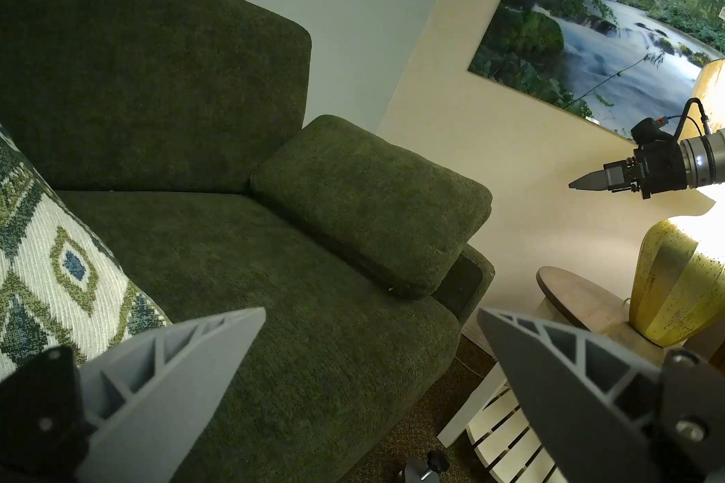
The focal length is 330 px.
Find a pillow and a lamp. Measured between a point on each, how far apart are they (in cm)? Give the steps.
Pillow: pixel (400, 215), depth ≈ 61.4 cm
Lamp: pixel (690, 274), depth ≈ 66.7 cm
Offset across the image ≈ 71.4 cm
Depth offset = 66.7 − 61.4 = 5.3 cm
Straight-line distance = √(offset across the image² + depth offset²) = √(71.4² + 5.3²) = 71.6 cm
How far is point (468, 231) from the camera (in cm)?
63.7
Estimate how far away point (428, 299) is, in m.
0.664
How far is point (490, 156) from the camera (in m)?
1.549
